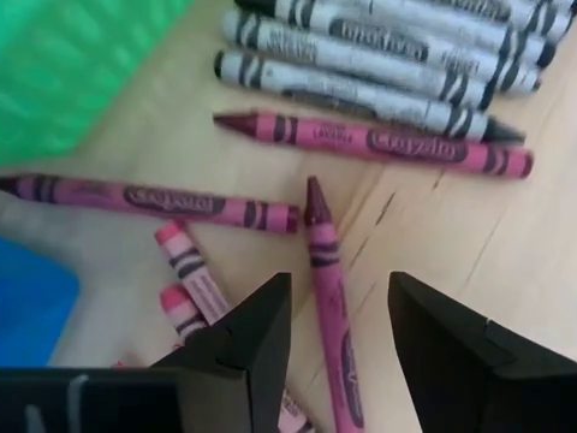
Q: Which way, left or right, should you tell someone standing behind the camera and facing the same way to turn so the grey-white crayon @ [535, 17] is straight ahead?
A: Right
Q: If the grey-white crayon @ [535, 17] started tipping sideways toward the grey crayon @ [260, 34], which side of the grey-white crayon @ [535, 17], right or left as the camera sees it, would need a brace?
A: Left
